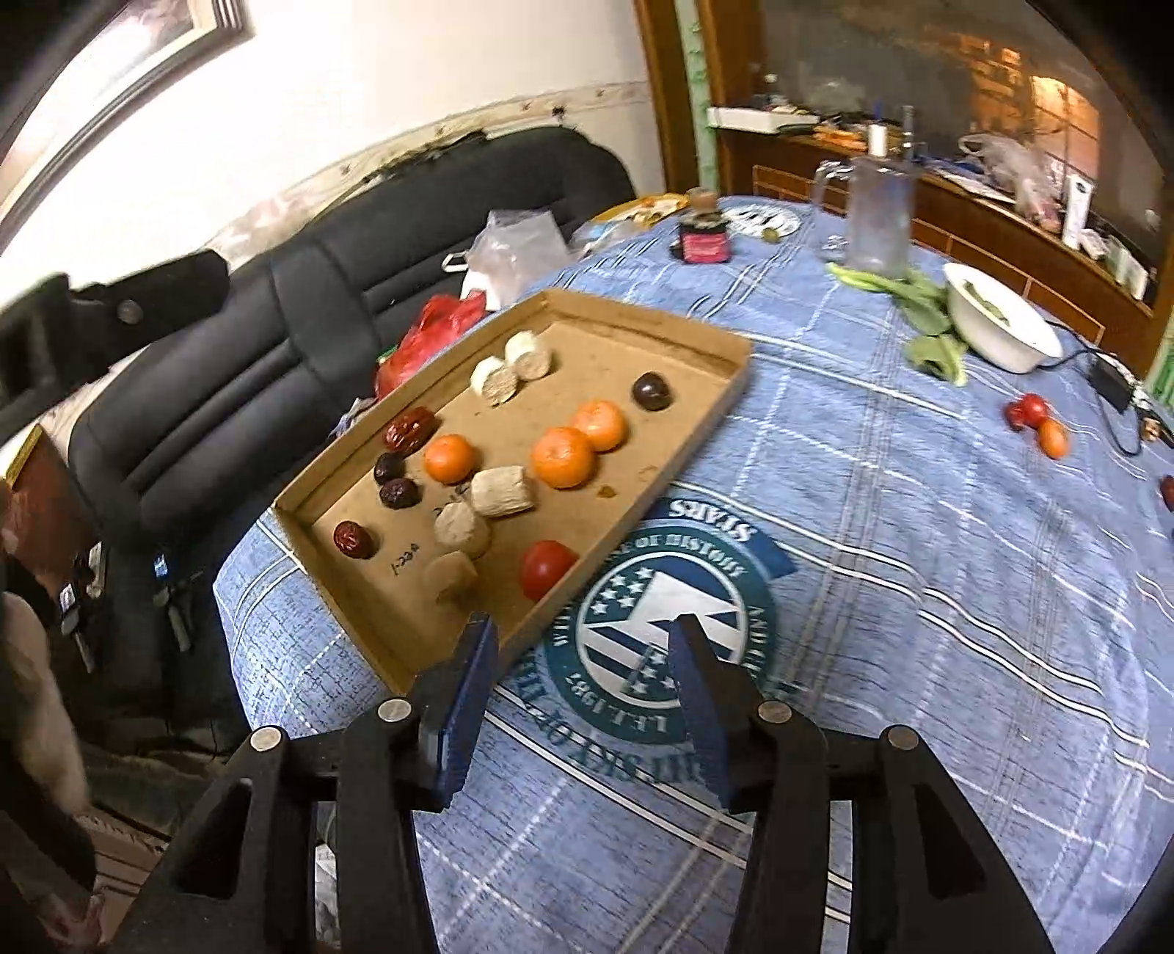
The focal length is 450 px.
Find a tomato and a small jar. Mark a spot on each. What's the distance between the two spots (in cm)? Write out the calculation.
Tomato: at (548, 561), depth ≈ 21.7 cm
Small jar: at (703, 233), depth ≈ 40.4 cm
Difference across the image ≈ 34.9 cm
Depth difference = 40.4 − 21.7 = 18.7 cm
Total distance = √(difference across the image² + depth difference²) = √(34.9² + 18.7²) = 39.6 cm
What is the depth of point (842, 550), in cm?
21.8
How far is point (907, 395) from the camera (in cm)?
24.2
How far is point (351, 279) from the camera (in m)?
0.87
